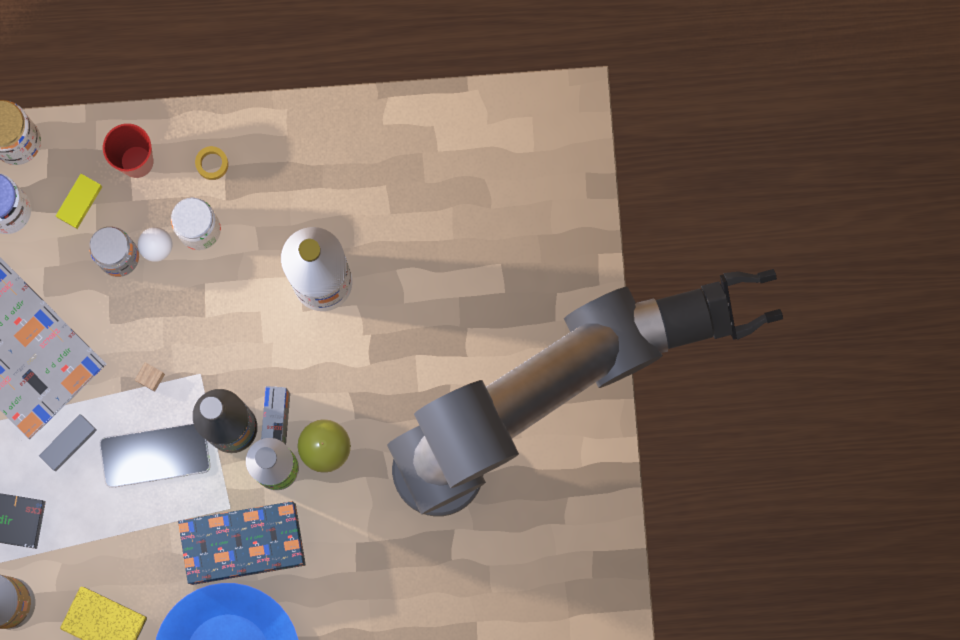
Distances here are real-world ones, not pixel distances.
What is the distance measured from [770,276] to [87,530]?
41.80 inches

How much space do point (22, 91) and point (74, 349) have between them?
98.1cm

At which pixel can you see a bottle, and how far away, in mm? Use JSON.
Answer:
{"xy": [272, 464], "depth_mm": 3734}

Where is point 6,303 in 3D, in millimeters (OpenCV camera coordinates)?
(-699, -24, 3948)

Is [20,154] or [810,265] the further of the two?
[810,265]

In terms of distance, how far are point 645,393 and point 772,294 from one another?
11.27 inches

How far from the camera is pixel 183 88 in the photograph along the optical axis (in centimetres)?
478.2

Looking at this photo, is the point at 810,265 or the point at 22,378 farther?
the point at 810,265

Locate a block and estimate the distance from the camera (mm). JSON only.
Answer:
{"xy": [149, 377], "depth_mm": 3918}

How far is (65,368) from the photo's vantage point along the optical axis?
3936 millimetres

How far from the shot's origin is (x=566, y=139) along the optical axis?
399.4 cm

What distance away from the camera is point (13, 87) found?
188.29 inches

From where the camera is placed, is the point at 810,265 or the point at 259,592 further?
the point at 810,265

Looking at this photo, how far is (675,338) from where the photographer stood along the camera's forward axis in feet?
12.374

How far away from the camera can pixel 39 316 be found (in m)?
3.946

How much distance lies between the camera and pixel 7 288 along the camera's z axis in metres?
3.951

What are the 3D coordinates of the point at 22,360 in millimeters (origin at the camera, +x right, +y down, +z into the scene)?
(-673, 60, 3937)

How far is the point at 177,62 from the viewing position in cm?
478.8

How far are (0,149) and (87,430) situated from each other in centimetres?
42.8
